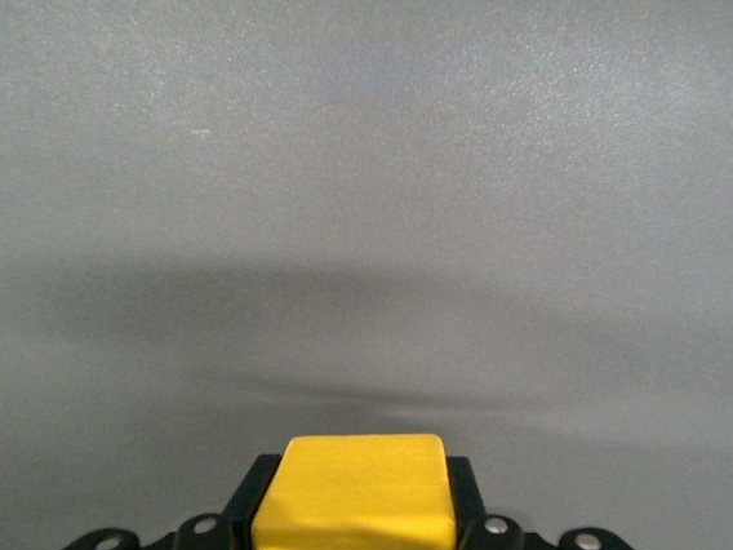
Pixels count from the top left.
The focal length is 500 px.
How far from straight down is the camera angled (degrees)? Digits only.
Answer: 10
